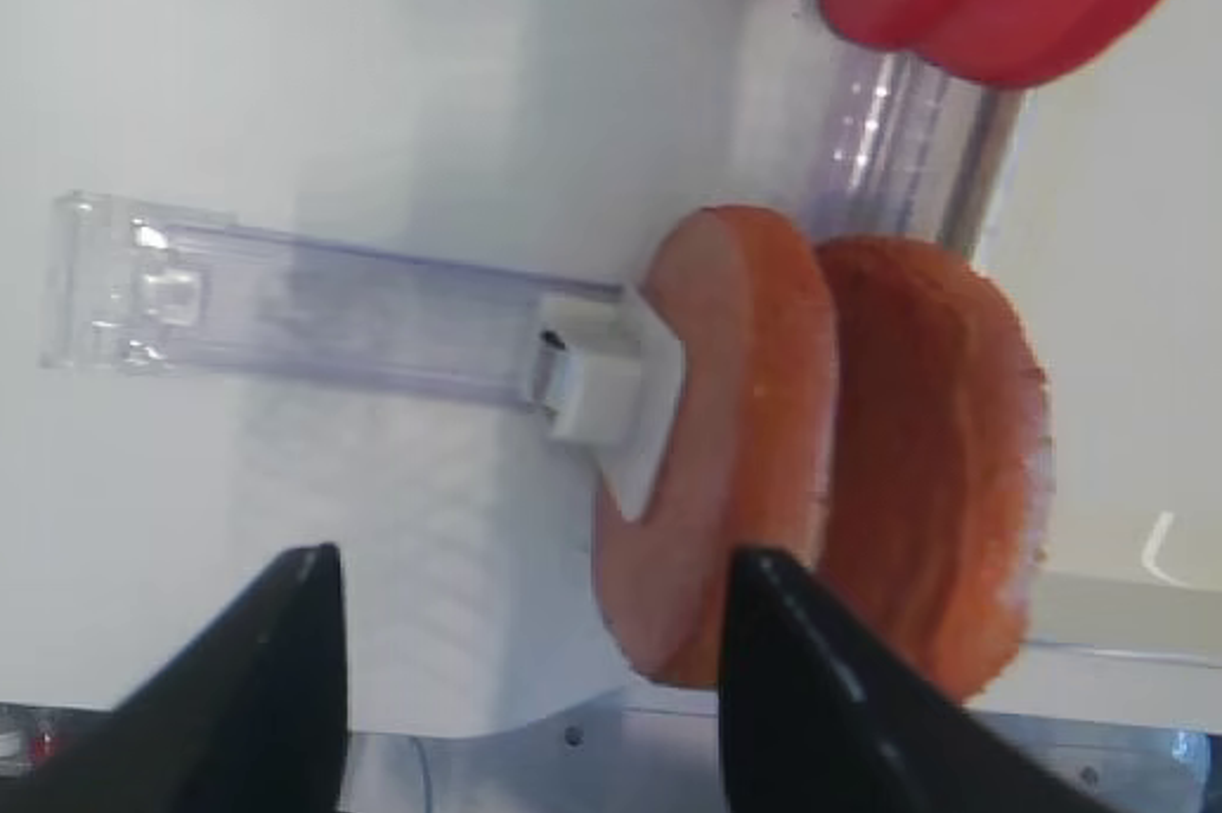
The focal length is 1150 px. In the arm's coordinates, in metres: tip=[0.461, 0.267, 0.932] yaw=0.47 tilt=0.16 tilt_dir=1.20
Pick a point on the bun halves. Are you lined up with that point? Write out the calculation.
Bun halves: at (811, 450)
Where the gripper would land: (446, 270)
Gap right in the image ≈ 0.054 m
Gap up in the image ≈ -0.012 m
Image right, in the arm's axes = (cos(yaw), sin(yaw)) = (cos(0.47), sin(0.47)) = (0.892, 0.453)
Image up, in the arm's axes = (-sin(yaw), cos(yaw)) = (-0.453, 0.892)
Move = gap right * image right + gap up * image up = 0.054 * (0.892, 0.453) + (-0.012) * (-0.453, 0.892) = (0.054, 0.014) m
New position = tip + move = (0.461, 0.267) + (0.054, 0.014) = (0.515, 0.281) m
Length of the move = sqrt(0.054^2 + 0.014^2) = 0.056 m
Lined up (within 0.02 m)? 0.056 >= 0.02, so no
